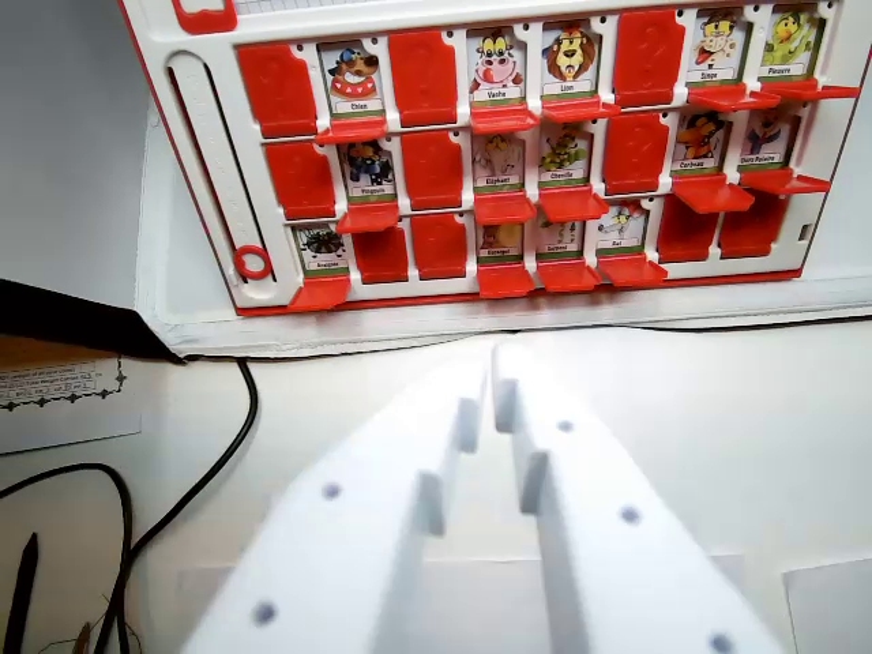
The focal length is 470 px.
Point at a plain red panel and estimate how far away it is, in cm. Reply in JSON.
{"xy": [423, 75], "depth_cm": 20.5}
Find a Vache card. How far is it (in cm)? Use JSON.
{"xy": [495, 68], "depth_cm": 20.9}
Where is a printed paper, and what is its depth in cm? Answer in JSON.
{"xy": [55, 388], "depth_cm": 28.0}
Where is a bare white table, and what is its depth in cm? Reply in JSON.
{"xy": [763, 409], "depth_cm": 26.1}
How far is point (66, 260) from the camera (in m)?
0.228
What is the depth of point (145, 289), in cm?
28.1
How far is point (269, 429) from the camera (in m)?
0.271
